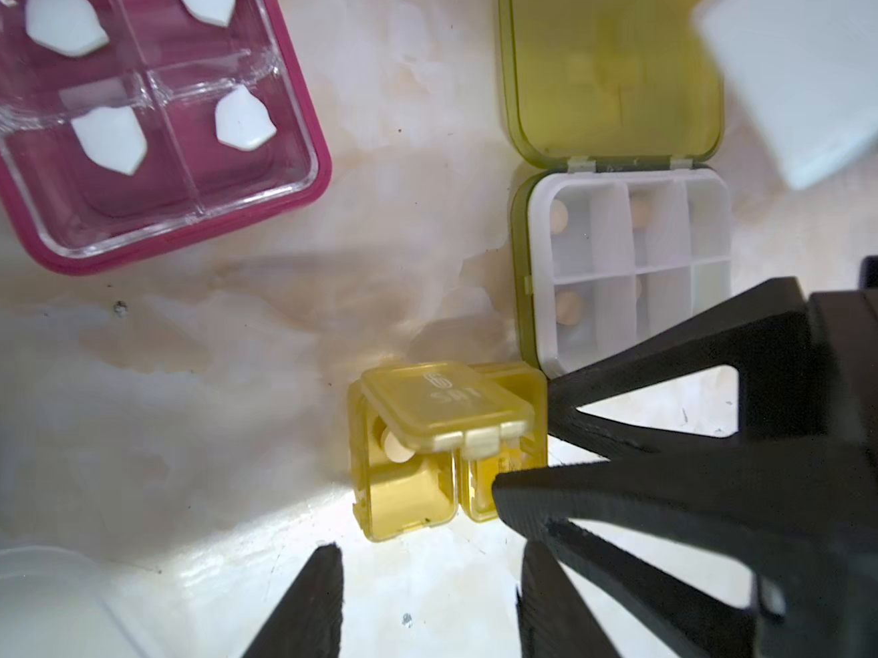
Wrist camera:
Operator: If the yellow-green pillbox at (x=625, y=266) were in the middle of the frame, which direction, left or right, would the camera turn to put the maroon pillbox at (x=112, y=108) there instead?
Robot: left
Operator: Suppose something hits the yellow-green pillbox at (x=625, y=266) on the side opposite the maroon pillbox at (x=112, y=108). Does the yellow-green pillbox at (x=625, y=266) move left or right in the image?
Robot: left
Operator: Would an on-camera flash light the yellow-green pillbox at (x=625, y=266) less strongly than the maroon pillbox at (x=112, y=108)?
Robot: yes
